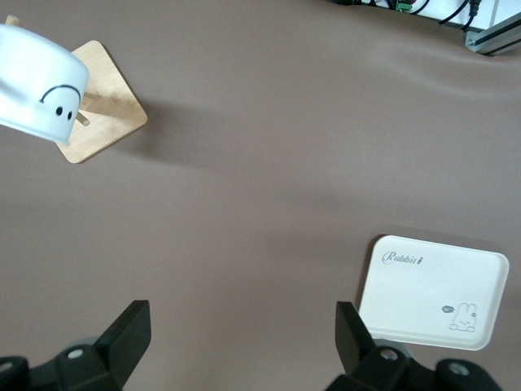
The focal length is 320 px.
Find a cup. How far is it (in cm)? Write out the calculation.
Location: (44, 81)
Edges: (19, 129), (48, 40)
Size in pixels = √((48 − 19)² + (129 − 40)²) = 94 px
Physical size ≈ 8.6 cm
Distance from the camera = focal length × physical size / size in pixels = 320 × 8.6 / 94 = 29.3 cm
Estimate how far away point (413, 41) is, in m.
0.604
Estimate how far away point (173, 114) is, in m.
0.577
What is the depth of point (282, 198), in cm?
61.4
